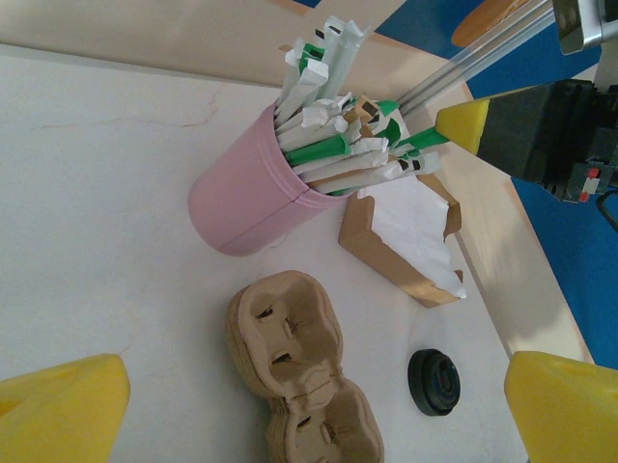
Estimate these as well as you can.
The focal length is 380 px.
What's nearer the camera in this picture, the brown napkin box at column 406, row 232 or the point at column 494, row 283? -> brown napkin box at column 406, row 232
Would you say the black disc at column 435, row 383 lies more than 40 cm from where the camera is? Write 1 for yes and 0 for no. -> 1
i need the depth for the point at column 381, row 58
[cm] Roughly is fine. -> 62
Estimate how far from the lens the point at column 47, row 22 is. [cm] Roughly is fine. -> 35
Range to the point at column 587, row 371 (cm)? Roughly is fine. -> 8
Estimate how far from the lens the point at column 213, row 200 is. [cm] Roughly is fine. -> 36
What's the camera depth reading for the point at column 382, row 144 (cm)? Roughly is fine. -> 23
